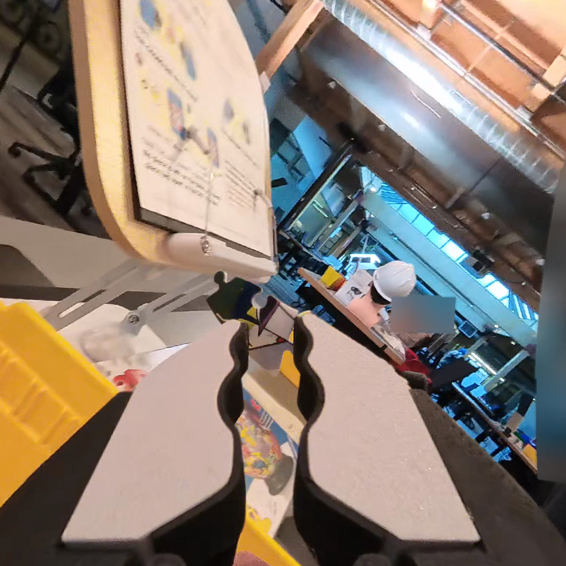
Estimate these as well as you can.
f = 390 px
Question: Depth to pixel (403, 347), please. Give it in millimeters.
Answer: I'd say 2339 mm.

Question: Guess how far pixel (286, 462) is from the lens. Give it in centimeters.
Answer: Close to 37.5 cm.

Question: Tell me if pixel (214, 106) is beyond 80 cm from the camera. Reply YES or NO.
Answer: NO

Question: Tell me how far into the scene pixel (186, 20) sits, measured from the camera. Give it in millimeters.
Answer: The camera is 326 mm from pixel (186, 20).

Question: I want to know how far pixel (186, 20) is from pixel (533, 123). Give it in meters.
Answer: Close to 4.284 m.

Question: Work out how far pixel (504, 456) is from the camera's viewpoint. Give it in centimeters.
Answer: Close to 395.7 cm.

